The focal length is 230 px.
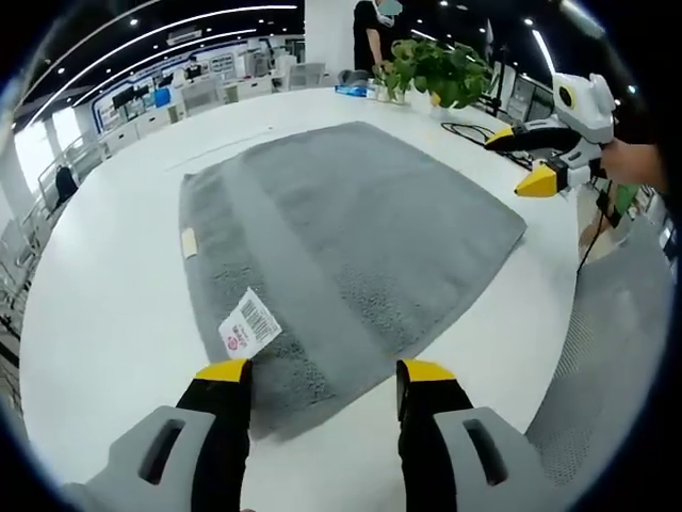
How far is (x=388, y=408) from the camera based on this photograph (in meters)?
0.113

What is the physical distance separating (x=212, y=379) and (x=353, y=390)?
8.2 cm

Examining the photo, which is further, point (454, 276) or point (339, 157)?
point (339, 157)

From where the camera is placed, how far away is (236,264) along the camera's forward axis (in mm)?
178

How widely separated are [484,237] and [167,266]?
0.334 meters

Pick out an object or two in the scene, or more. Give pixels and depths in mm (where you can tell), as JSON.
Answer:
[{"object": "black cable", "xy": [480, 133]}, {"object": "white barcode label", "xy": [248, 323], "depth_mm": 134}, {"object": "white table", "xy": [101, 321]}, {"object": "potted plant", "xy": [442, 69]}, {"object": "grey towel", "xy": [341, 229], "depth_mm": 204}]

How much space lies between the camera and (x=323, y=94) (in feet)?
2.489

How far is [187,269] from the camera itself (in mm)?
174

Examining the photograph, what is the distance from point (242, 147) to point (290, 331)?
13.90 inches

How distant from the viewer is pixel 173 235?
204 millimetres

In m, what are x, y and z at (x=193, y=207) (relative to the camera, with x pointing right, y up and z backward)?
(-0.172, 0.064, -0.233)

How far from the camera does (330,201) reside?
0.231 m

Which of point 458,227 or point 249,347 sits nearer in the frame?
point 249,347

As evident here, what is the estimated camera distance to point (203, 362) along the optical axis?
0.126 m

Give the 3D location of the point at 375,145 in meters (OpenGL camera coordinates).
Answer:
(0.071, 0.194, -0.344)

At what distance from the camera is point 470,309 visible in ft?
0.514

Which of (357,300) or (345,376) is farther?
(357,300)

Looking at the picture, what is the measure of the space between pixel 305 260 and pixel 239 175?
0.181 metres
